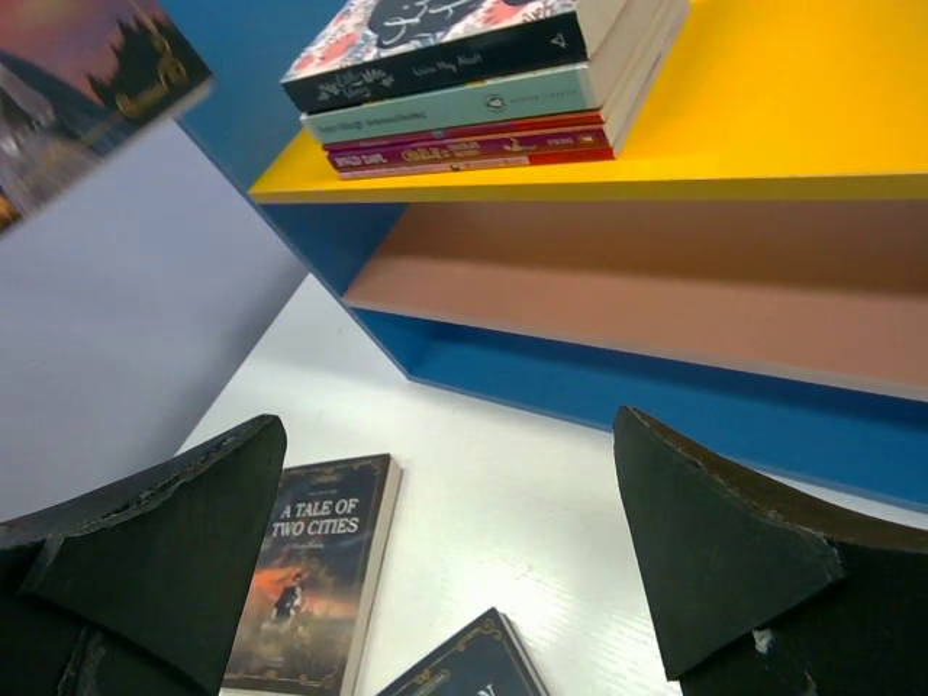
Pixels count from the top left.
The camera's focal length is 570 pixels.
Should the hand be moved left or right to match up with the book at pixel column 300, row 634?

left

How far ahead along the tool axis is the book at pixel column 300, row 634 from the TCP, in meters?

0.045

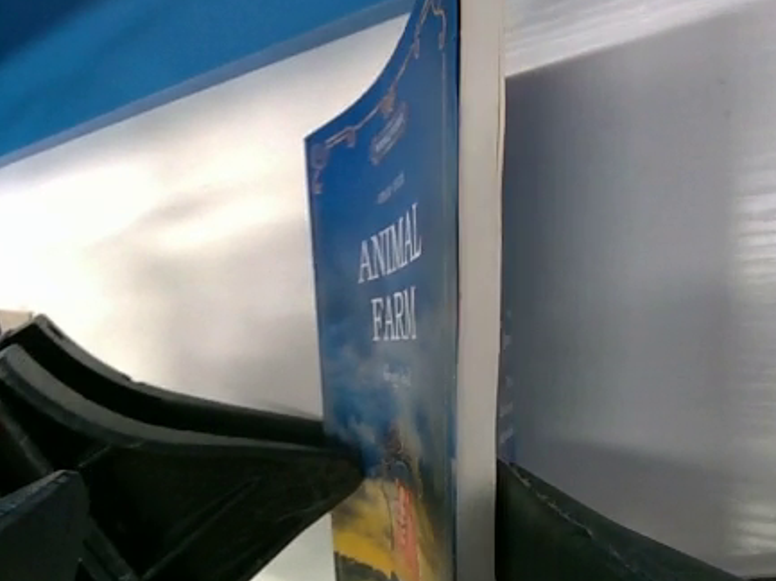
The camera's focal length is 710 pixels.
Should the hand be moved left or right to match up with the book at pixel column 405, row 133?

right

How far ahead along the tool axis is the book at pixel column 405, row 133 from the TCP, in meters?

0.059

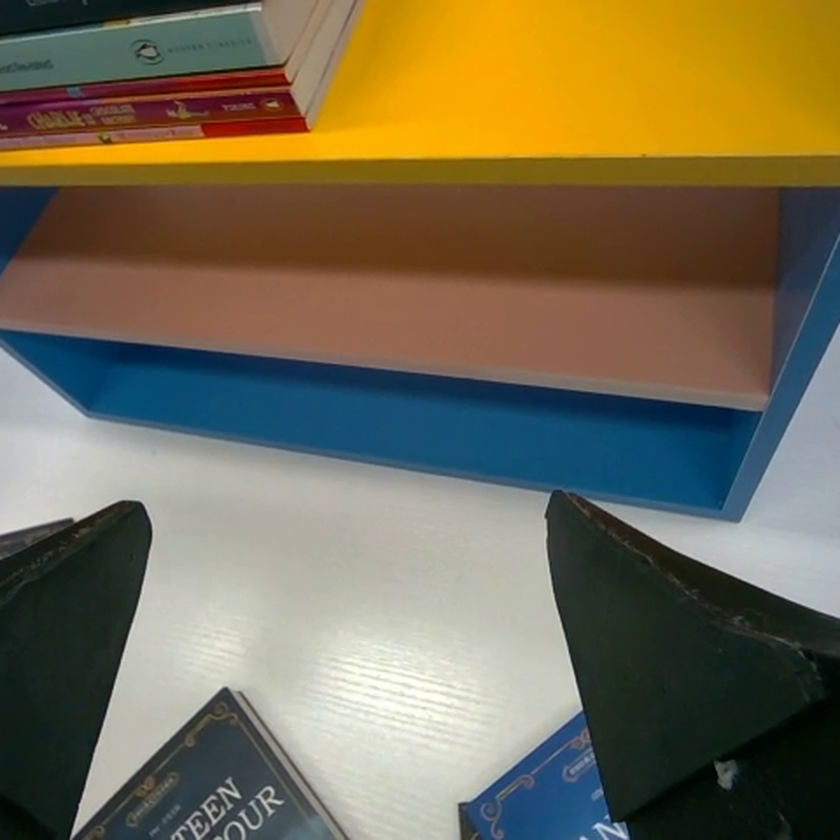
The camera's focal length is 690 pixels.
Should the hand be moved left or right to match up with the book at pixel column 219, row 779?

left

How far ahead along the tool axis is the book at pixel column 219, row 779 from the TCP, in meters?

0.017

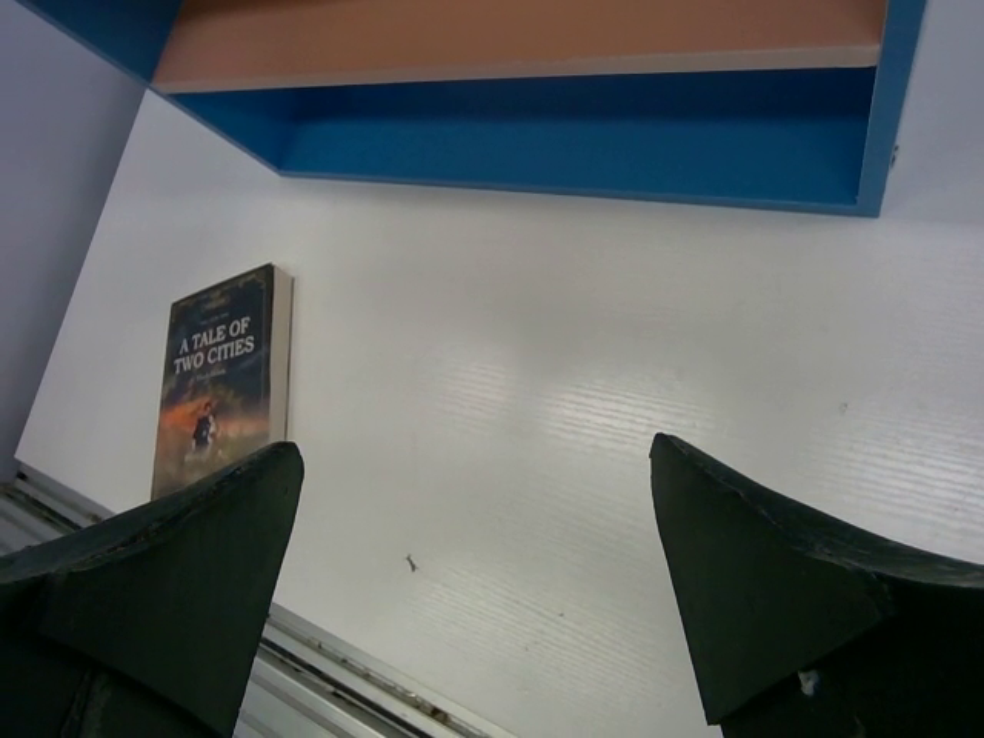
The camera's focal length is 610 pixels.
Should the hand be moved left or right to match up with the book at pixel column 226, row 360?

left

How far ahead along the tool axis is the book at pixel column 226, row 360 from the TCP, in meters?

0.268

